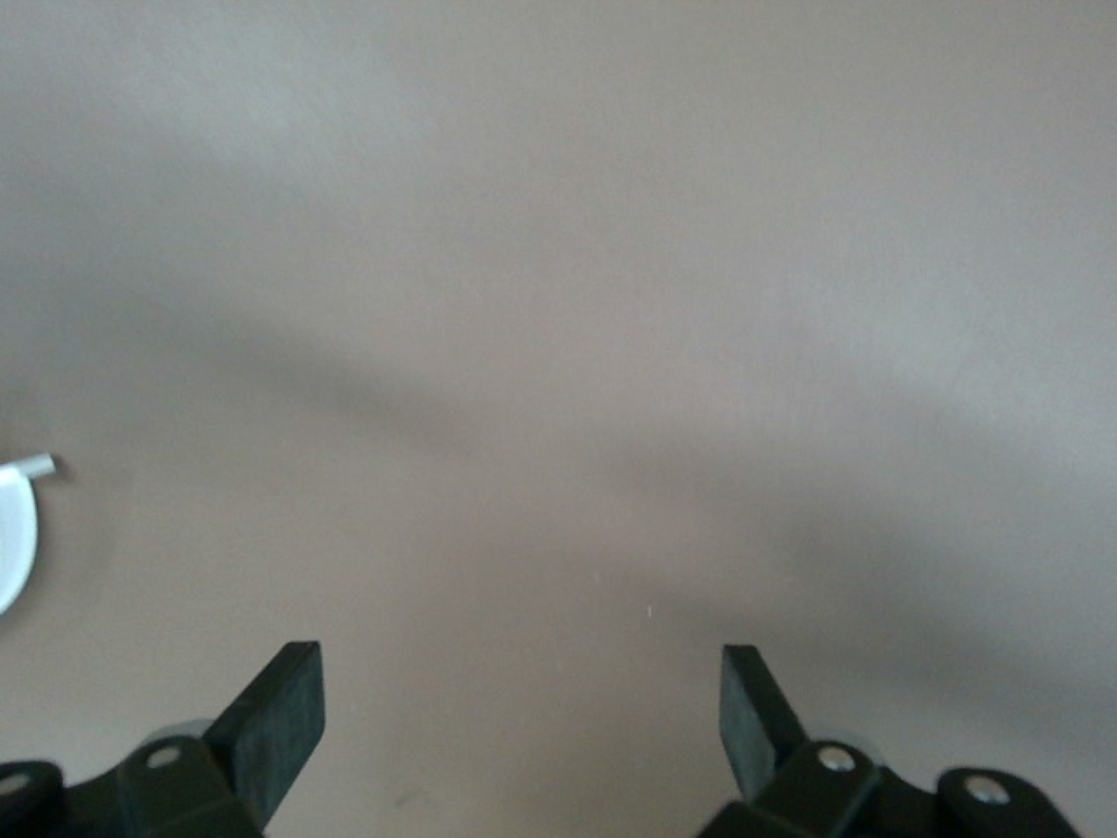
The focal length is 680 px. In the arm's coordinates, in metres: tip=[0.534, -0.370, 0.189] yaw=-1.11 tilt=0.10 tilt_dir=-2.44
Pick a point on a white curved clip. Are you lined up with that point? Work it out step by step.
White curved clip: pixel (18, 498)
Spot straight below the gripper: (535, 477)
Offset right in the image ≈ -0.265 m
Offset up in the image ≈ -0.003 m
Image right, in the arm's axes = (cos(yaw), sin(yaw)) = (cos(-1.11), sin(-1.11)) = (0.445, -0.896)
Image up, in the arm's axes = (-sin(yaw), cos(yaw)) = (0.896, 0.445)
Move = offset right × image right + offset up × image up = -0.265 × (0.445, -0.896) + (-0.003) × (0.896, 0.445) = (-0.121, 0.236) m
New position = tip + move = (0.534, -0.370) + (-0.121, 0.236) = (0.413, -0.134) m
Length of the move = √((-0.121)² + 0.236²) = 0.265 m
Lined up (within 0.02 m)? 0.265 ≥ 0.02, so no
